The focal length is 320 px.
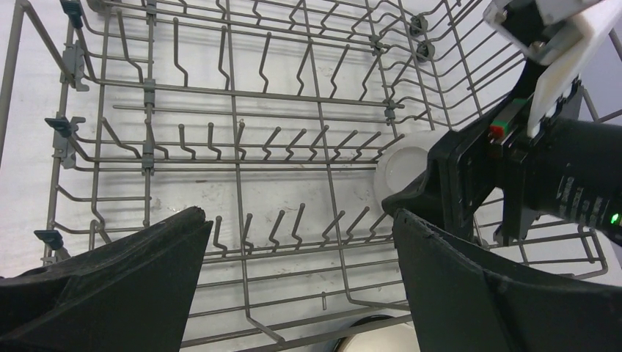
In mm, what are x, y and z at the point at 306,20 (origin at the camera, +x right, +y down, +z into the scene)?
(-4, -236, 466)

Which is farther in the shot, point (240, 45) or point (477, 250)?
point (240, 45)

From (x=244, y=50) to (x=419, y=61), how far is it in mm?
303

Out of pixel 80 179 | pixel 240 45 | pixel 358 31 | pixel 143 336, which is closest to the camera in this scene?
pixel 143 336

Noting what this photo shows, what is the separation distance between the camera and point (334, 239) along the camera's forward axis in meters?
0.405

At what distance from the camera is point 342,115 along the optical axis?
46.3 centimetres

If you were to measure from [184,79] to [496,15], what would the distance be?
336 mm

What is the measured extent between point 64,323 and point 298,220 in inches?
12.09

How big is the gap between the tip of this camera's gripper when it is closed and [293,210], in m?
0.246

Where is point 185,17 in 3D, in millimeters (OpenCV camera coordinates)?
(-154, -203, 392)

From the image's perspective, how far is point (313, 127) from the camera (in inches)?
17.31

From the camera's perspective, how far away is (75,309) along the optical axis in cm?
6.6

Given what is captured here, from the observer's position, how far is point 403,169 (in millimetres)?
339

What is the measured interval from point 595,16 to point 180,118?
369 millimetres

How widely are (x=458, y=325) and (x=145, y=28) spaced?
44.5 cm

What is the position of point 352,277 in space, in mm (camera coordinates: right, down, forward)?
(54, 122, 398)

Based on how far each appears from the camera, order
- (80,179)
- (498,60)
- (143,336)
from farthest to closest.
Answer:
(498,60) → (80,179) → (143,336)

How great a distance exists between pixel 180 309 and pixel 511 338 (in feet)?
0.350

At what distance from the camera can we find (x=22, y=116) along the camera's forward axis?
320mm

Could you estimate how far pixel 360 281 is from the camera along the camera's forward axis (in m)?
0.400

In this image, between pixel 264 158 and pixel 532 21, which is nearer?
pixel 532 21

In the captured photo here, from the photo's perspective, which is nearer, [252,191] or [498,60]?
[252,191]

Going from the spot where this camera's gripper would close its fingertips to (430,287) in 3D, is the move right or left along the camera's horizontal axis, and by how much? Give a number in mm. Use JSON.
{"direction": "right", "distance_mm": 45}

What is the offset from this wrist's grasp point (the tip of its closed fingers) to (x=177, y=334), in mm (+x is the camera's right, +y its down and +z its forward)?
(-44, 40, -33)

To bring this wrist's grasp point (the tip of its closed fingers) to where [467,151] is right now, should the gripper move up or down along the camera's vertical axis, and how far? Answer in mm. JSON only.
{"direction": "up", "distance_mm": 32}

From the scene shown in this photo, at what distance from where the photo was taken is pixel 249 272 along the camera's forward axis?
357mm

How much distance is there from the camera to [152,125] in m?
0.363
